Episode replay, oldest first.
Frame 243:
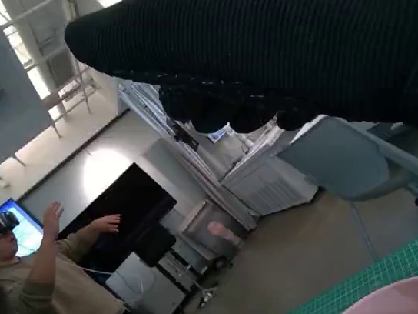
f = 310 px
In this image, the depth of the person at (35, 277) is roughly 100.2 centimetres.
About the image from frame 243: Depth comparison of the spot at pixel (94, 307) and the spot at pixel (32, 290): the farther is the spot at pixel (94, 307).
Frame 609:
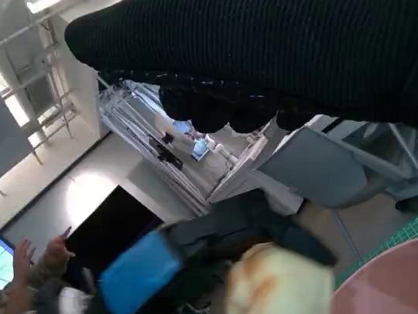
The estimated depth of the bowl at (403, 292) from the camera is 23.1 centimetres.
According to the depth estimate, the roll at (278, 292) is 12.7 centimetres from the camera.
